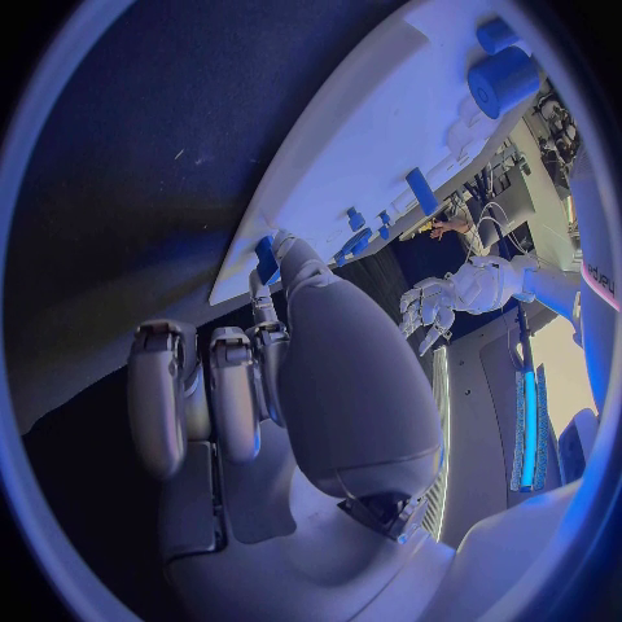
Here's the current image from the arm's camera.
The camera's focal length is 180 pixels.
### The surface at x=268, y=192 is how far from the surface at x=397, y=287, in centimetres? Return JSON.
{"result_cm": 236.0}

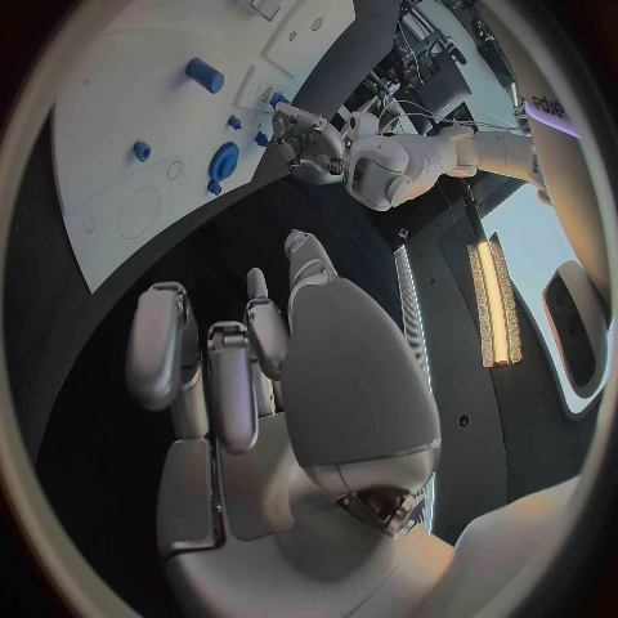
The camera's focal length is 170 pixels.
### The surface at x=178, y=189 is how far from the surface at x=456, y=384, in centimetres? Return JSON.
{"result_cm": 166.4}

